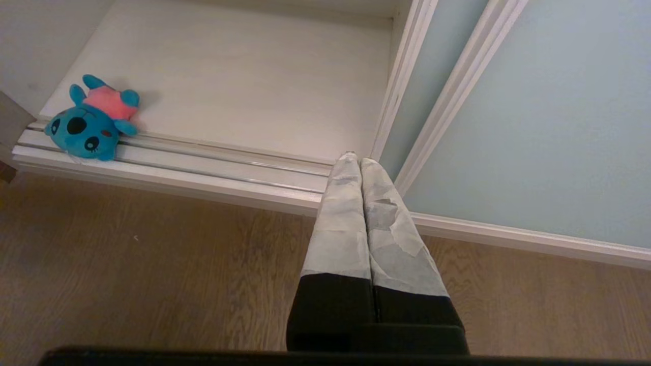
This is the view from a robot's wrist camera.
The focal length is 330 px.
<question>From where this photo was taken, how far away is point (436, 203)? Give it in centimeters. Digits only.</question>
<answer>57.9</answer>
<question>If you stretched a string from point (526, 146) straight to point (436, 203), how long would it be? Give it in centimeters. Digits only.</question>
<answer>20.4</answer>
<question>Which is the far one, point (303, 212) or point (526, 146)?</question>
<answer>point (303, 212)</answer>
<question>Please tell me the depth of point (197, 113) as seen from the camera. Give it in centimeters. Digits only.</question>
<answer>70.4</answer>
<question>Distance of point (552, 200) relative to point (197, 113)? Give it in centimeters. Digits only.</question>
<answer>68.6</answer>
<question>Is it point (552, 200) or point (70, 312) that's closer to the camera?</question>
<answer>point (552, 200)</answer>
